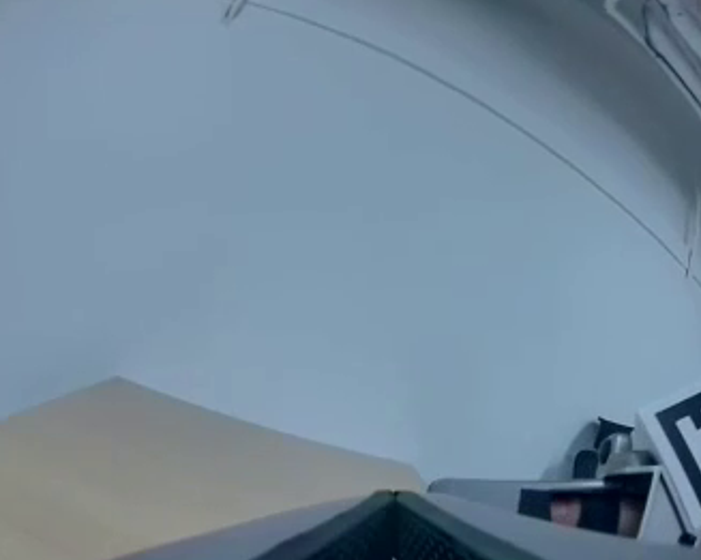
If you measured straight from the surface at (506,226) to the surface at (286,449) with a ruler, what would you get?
1.036 m.
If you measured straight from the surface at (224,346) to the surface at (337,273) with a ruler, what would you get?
0.398 m.
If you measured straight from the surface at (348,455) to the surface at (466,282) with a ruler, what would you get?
0.681 m.
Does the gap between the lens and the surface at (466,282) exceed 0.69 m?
Yep.
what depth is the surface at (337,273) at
0.983 m.
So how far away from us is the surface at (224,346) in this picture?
0.910 m.
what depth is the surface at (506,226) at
1.096 m.
